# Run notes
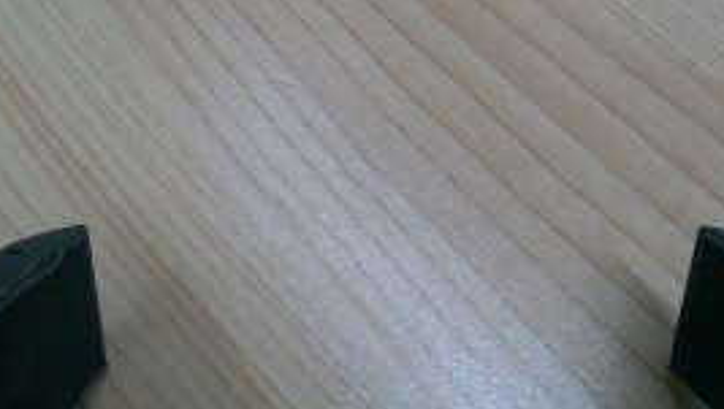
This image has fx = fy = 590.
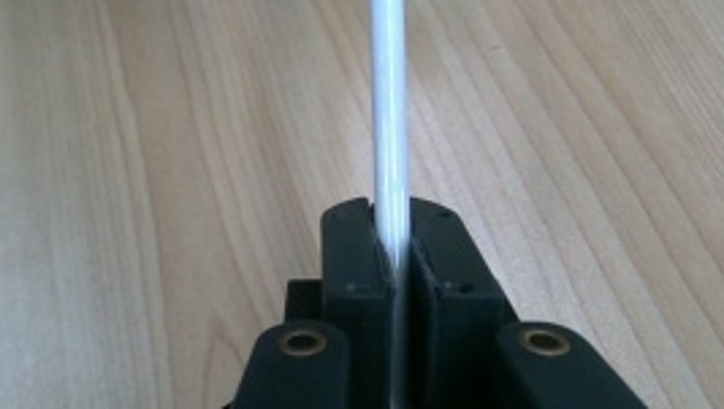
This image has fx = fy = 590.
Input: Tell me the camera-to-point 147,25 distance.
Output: The camera is 19.3 cm from point 147,25.
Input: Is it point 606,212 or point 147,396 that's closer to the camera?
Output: Pretty sure it's point 147,396.
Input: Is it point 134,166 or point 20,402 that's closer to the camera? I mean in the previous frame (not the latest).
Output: Point 20,402, it seems.
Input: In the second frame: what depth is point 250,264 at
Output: Point 250,264 sits about 15.8 cm away.
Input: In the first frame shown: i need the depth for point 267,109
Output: It's roughly 11.8 cm from the lens.
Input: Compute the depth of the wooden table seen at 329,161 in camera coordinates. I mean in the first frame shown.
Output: The camera is 11.3 cm from the wooden table seen at 329,161.
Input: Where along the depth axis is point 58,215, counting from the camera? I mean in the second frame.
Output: 16.2 cm, roughly.
